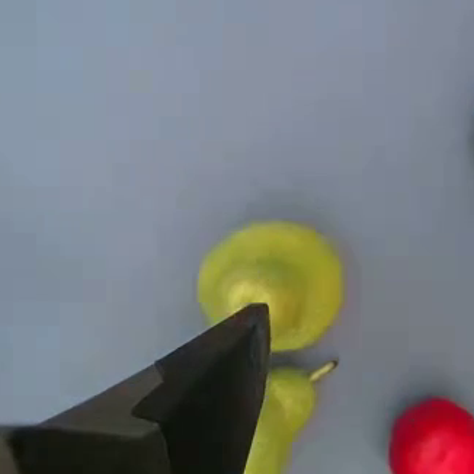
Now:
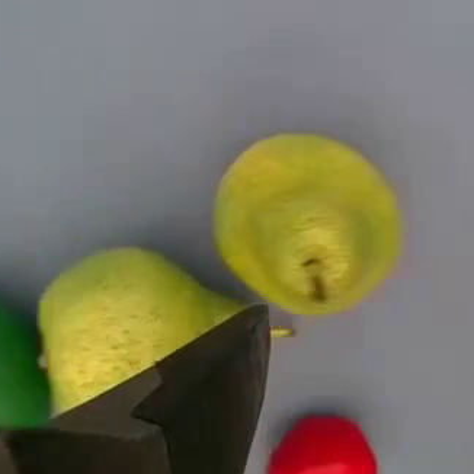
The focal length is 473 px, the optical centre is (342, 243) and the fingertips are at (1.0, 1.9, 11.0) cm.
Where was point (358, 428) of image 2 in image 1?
[449, 398]
